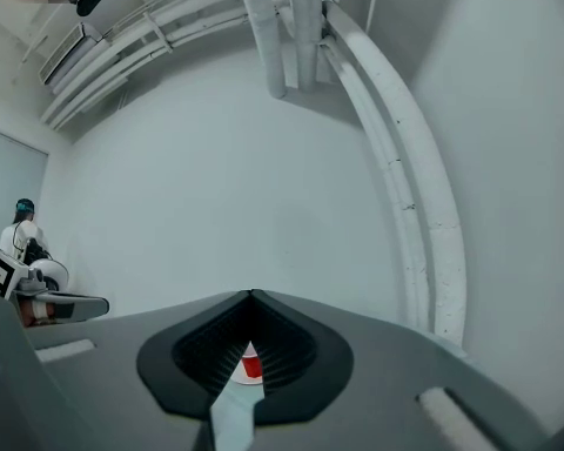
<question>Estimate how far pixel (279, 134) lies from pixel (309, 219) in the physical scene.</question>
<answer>The distance is about 21.5 in.</answer>
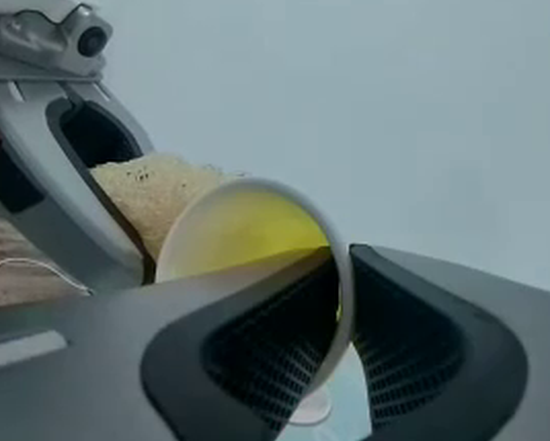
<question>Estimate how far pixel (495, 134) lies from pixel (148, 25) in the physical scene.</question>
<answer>The distance is about 67.1 in.</answer>
